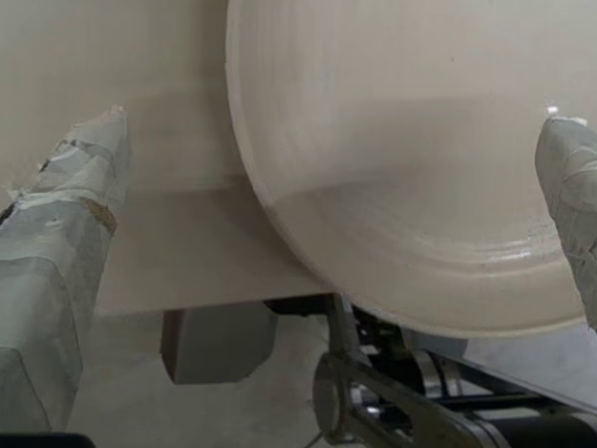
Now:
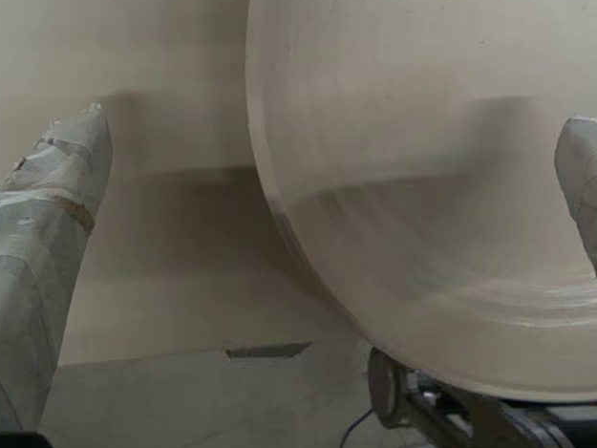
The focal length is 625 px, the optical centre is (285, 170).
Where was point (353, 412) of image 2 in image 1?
[299, 440]
